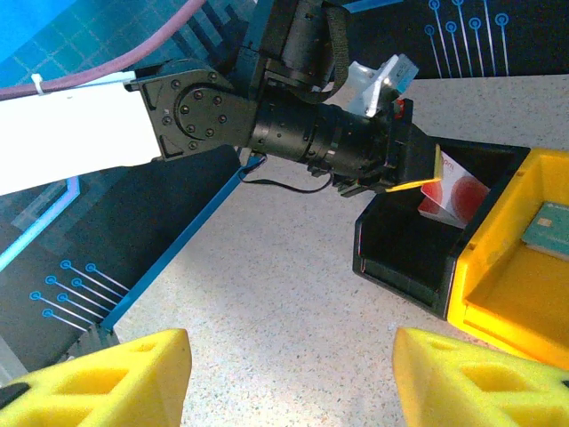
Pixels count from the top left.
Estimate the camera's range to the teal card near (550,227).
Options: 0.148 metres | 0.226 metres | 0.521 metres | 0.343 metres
0.343 metres
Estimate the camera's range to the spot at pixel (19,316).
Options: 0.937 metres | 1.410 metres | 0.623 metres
0.623 metres
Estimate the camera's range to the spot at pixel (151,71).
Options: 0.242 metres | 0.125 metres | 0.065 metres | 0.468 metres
0.242 metres
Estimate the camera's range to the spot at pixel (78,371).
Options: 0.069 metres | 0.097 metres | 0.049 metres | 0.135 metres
0.069 metres
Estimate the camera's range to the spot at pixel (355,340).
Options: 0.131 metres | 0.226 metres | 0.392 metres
0.392 metres
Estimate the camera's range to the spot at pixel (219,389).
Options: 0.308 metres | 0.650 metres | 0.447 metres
0.447 metres
